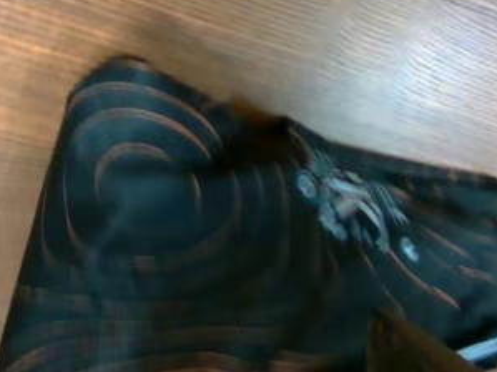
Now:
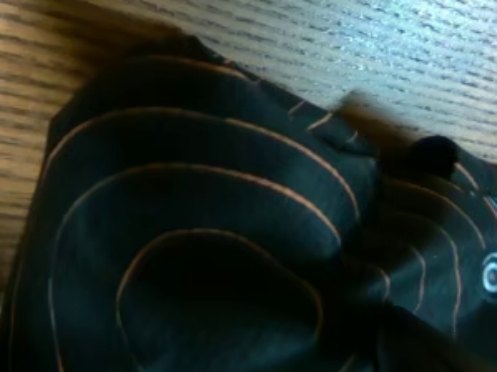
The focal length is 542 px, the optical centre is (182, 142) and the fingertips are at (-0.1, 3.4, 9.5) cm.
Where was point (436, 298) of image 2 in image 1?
[267, 190]
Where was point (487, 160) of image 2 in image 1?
[338, 140]
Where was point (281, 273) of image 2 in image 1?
[178, 169]
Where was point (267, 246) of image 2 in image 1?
[172, 155]
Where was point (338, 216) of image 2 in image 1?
[209, 144]
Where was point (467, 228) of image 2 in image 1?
[287, 157]
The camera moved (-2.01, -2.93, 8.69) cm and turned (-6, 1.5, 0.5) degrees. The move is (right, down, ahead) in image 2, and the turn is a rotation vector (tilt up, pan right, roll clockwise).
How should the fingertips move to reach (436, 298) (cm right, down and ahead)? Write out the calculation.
Match in image 1: (267, 190)
Lens distortion: small
Without the rotation = (267, 190) rotated by (6, -1.5, -0.5) degrees = (252, 132)
Disparity in x = 252 - 436 = -184 px
Pixels from centre = 252 - 182 = 70 px
Depth = (focal length * move right - pixels from centre * move ahead) / disparity = (542 * (-2.01) - 70 * 8.69) / (-184) = (-1089.42 - 608.3) / (-184) = -1697.72 / (-184) = 9.2 cm
Right of the camera = (x - centre x) * depth / focal length = (436 - 182) * 9.2 / 542 = 4.3 cm
Down from the camera = (y - centre y) * depth / focal length = (298 - 142) * 9.2 / 542 = 2.6 cm
Offset = (right, down, depth) - fingertips = (4.3, 2.6, 9.2) - (-0.1, 3.4, 9.5) = (4.4, -0.8, -0.3) cm
Is that point where the fingertips would close? maybe
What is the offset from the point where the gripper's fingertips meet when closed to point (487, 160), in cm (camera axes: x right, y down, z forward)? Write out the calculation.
Match in image 1: (338, 140)
Lens distortion: small
Without the rotation = (338, 140) rotated by (6, -1.5, -0.5) degrees = (323, 82)
Disparity in x = 323 - 487 = -164 px
Pixels from centre = 323 - 182 = 141 px
Depth = (focal length * move right - pixels from centre * move ahead) / disparity = (542 * (-2.01) - 141 * 8.69) / (-164) = (-1089.42 - 1225.29) / (-164) = -2314.71 / (-164) = 14.1 cm
Right of the camera = (x - centre x) * depth / focal length = (487 - 182) * 14.1 / 542 = 7.9 cm
Down from the camera = (y - centre y) * depth / focal length = (160 - 142) * 14.1 / 542 = 0.5 cm
Offset = (right, down, depth) - fingertips = (7.9, 0.5, 14.1) - (-0.1, 3.4, 9.5) = (8.0, -2.9, 4.6) cm
Is that point where the fingertips would close? no
